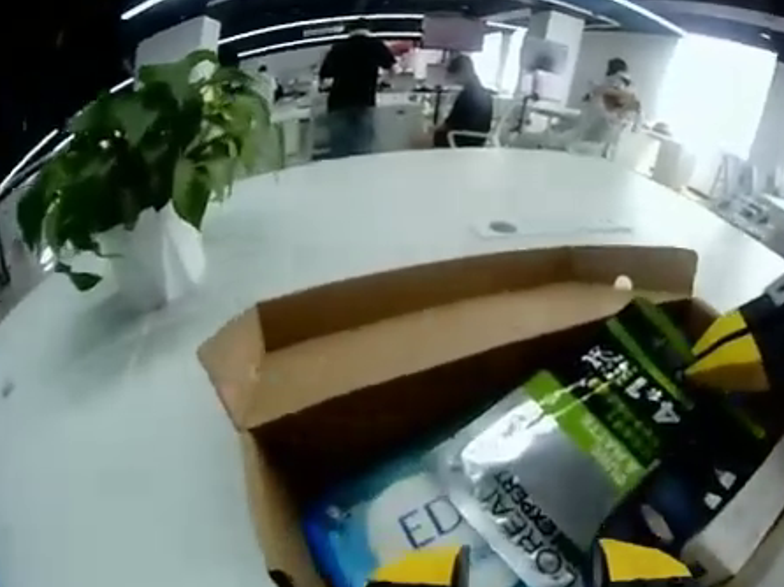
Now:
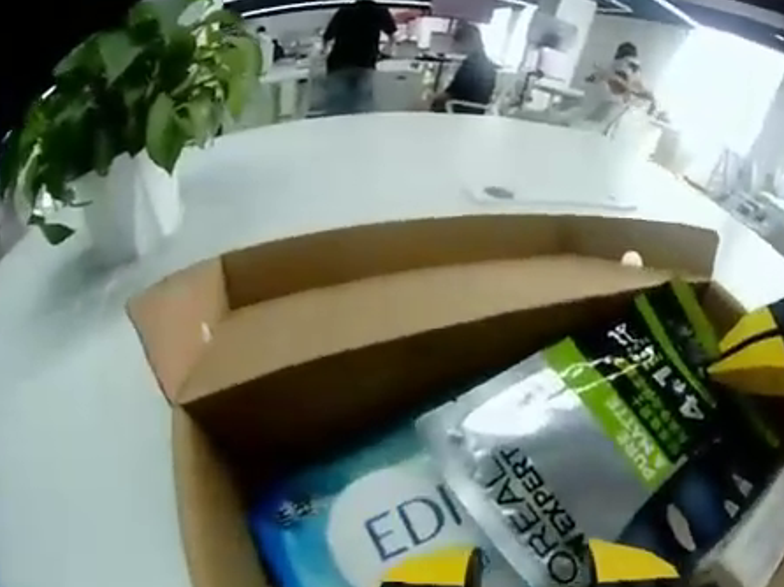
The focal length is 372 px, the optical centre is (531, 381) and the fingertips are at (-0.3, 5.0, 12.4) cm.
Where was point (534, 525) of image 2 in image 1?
[523, 529]
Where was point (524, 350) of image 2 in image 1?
[526, 373]
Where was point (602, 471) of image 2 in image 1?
[577, 481]
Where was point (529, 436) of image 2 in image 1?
[514, 460]
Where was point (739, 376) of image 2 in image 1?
[715, 376]
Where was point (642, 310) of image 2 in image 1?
[615, 332]
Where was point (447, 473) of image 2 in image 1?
[450, 493]
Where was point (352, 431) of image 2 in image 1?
[384, 448]
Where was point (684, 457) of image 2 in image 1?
[657, 461]
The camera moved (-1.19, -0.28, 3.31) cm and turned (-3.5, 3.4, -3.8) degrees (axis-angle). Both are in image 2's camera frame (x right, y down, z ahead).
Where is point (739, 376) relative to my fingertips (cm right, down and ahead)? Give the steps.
Match in image 1: (715, 376)
Lens distortion: too large to triangulate
Estimated depth ≈ 17.0 cm
Right of the camera ≈ 10.6 cm
Down from the camera ≈ -0.2 cm
Offset = (right, down, depth) − fingertips = (10.6, -0.2, 17.0) − (-0.3, 5.0, 12.4) = (10.9, -5.2, 4.6) cm
Between the fingers? no
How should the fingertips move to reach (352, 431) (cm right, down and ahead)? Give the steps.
Match in image 1: (384, 448)
Lens distortion: noticeable, but triangulation still works here
Corrected for the turn = (384, 448) rotated by (3.5, -3.4, 3.8) degrees = (356, 415)
Parallax in y = 415 − 431 = -16 px
Pixels from centre = 415 − 381 = 34 px
Depth = (focal length × move down − pixels from centre × move ahead) / parallax = (372 × (-0.28) − 34 × 3.31) / (-16) = (-104.16 − 112.54) / (-16) = -216.7 / (-16) = 13.5 cm
Right of the camera ≈ -7.1 cm
Down from the camera ≈ 2.0 cm
Offset = (right, down, depth) − fingertips = (-7.1, 2.0, 13.5) − (-0.3, 5.0, 12.4) = (-6.8, -3.0, 1.1) cm
Between the fingers? no
